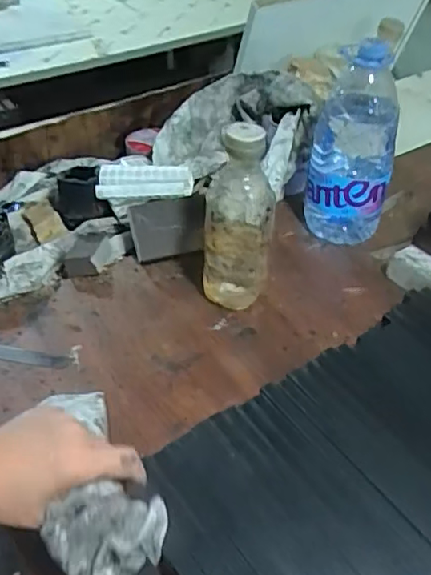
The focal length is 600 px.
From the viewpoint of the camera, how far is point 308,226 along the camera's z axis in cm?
80.2

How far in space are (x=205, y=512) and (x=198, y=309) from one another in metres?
0.27

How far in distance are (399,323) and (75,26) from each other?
0.99 meters

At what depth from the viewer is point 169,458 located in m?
0.50

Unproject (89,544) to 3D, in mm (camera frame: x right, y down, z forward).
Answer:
(-82, 168, 390)

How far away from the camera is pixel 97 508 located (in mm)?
402

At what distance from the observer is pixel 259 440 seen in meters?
0.51

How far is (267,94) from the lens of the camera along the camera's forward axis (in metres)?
0.78

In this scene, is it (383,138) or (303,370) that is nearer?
(303,370)

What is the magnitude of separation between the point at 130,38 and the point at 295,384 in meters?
0.85

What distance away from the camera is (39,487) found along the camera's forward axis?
0.41m

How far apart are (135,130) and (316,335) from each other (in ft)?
1.47

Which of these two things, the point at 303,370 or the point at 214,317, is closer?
the point at 303,370

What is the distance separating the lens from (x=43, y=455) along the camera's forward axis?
0.41 meters

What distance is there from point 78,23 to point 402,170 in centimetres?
76.3

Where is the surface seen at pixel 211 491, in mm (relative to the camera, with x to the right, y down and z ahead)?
(-3, 164, 478)

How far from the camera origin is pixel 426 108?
103.6 centimetres

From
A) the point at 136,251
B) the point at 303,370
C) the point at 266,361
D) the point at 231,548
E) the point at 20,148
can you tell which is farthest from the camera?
the point at 20,148

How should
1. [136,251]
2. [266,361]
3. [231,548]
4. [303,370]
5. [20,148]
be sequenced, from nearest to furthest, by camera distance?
[231,548]
[303,370]
[266,361]
[136,251]
[20,148]

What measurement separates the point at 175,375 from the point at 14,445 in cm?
22.6

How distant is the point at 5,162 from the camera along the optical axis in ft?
2.81

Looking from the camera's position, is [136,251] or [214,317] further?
[136,251]

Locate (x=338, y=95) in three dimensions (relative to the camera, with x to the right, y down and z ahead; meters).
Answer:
(0.141, -0.220, 0.687)
